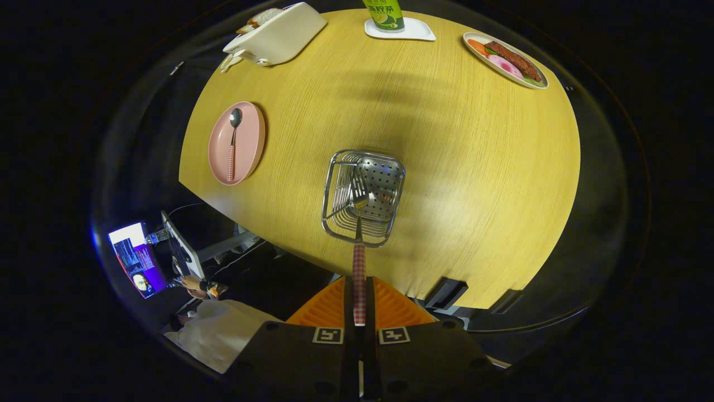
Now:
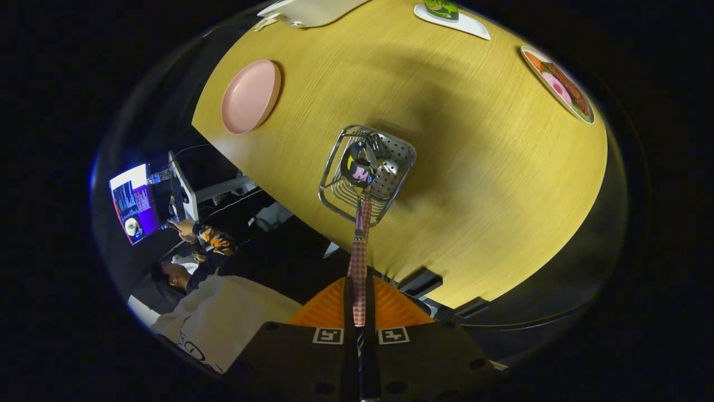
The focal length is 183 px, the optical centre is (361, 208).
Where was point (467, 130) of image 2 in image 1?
[442, 136]
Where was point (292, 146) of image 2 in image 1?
[284, 188]
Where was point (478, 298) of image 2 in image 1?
[509, 290]
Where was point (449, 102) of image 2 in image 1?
[418, 115]
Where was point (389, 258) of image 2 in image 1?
[407, 277]
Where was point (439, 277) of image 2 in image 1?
[463, 282]
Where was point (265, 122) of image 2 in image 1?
[254, 168]
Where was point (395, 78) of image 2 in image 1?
[366, 102]
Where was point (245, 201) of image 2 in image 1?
[246, 257]
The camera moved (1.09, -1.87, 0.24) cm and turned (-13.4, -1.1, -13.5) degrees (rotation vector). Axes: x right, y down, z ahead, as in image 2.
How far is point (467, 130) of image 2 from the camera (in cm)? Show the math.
In image 1: (442, 136)
Lens distortion: too large to triangulate
Estimated depth ≈ 19.4 cm
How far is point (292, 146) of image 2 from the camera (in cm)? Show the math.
In image 1: (284, 188)
Lens distortion: too large to triangulate
Estimated depth ≈ 29.7 cm
